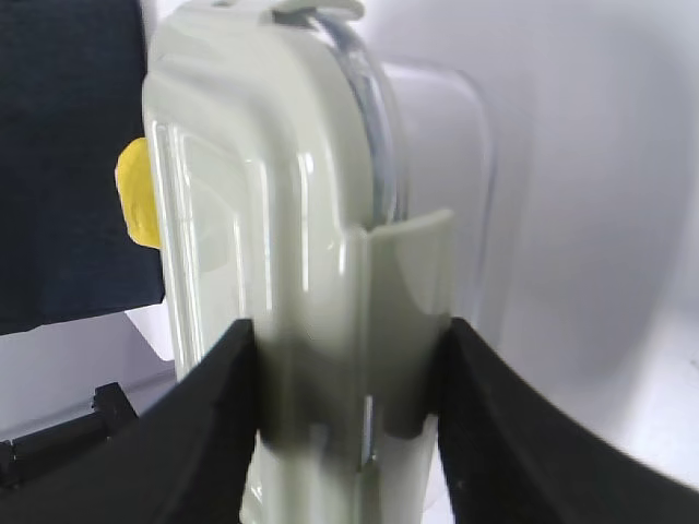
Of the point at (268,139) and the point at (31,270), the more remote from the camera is the point at (31,270).
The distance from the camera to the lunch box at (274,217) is 0.091 m.
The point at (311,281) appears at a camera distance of 0.092 m.
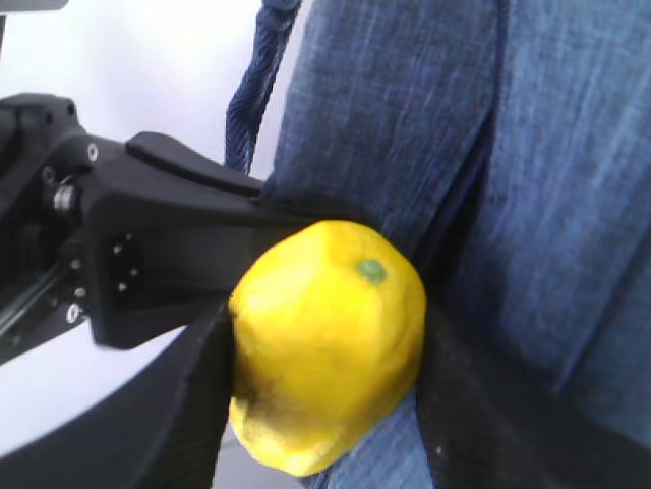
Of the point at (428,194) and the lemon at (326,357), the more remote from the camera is the point at (428,194).
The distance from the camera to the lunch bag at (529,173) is 0.102 m.
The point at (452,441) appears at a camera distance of 0.095 m.
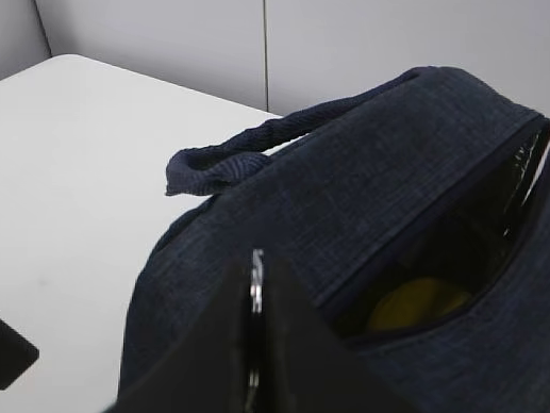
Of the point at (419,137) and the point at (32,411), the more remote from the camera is the point at (32,411).
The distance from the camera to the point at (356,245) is 0.181 m.
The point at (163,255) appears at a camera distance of 0.198 m.
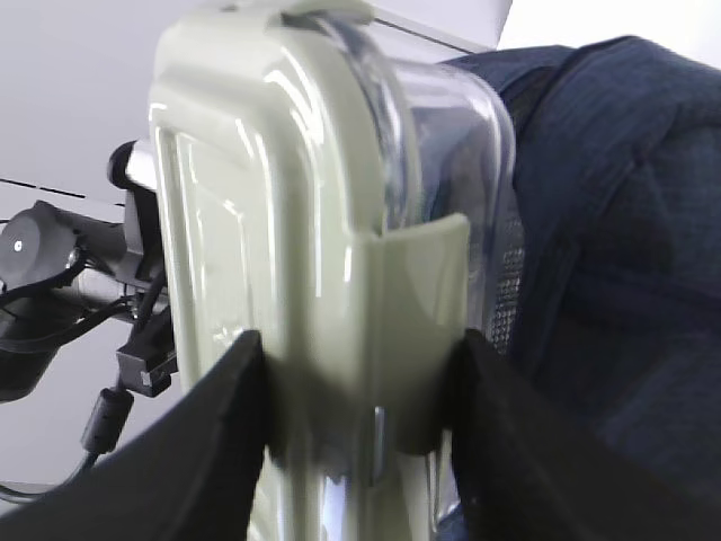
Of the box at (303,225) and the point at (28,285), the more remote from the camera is the point at (28,285).
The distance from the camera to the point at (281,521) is 0.120 m.
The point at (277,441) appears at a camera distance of 0.111 m.
